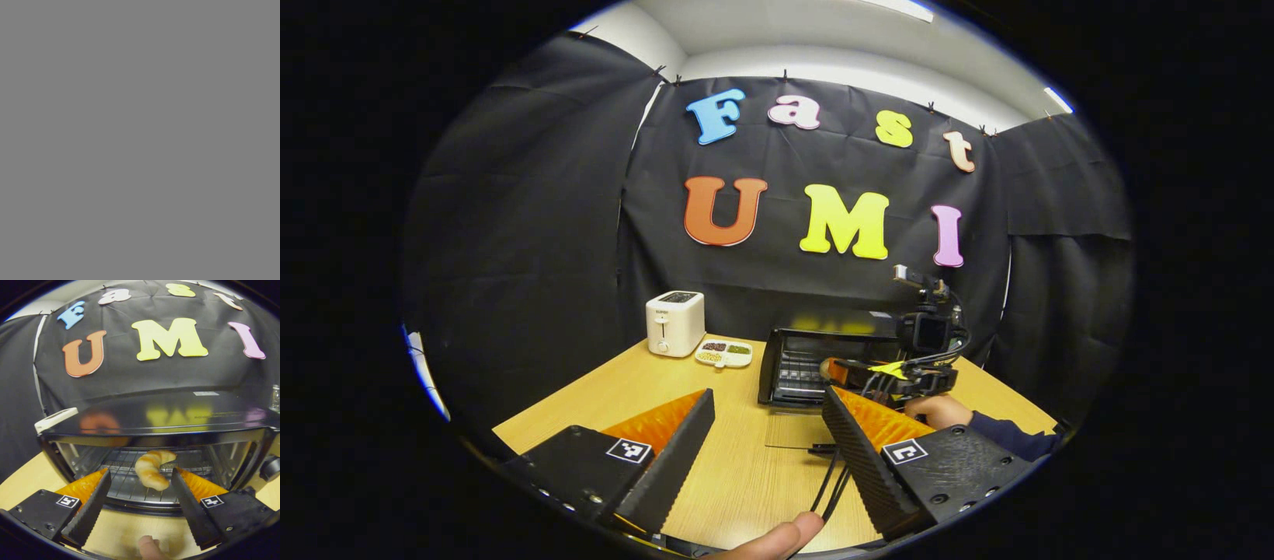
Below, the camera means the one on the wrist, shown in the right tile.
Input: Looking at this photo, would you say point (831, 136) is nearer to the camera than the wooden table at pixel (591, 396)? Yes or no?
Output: no
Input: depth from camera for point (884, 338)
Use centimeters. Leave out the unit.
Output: 36.5
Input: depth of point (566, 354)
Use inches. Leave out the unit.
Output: 23.0
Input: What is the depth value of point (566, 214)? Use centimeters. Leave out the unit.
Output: 54.7
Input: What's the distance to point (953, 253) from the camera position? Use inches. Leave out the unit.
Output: 31.3
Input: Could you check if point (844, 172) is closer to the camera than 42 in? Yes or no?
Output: yes
